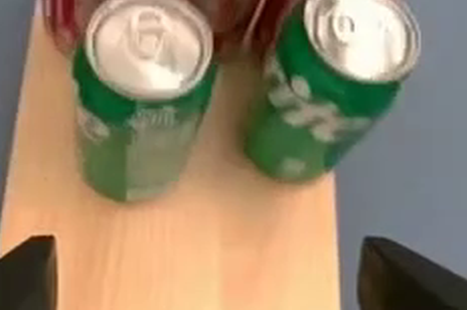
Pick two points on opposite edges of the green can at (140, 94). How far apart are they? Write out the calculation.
True span ≈ 5.8 cm
Opposite edges: (77, 94), (210, 94)
Span in the image = 210 − 77 = 133 px
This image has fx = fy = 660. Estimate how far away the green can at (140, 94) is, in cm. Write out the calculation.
Depth = focal length × true span / span in the image = 660 × 5.8 / 133 = 28.8 cm
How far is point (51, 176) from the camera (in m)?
0.380
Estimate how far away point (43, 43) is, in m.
0.411
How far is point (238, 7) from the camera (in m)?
0.363
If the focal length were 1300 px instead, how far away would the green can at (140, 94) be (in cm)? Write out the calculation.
Depth = focal length × true span / span in the image = 1300 × 5.8 / 133 = 56.7 cm
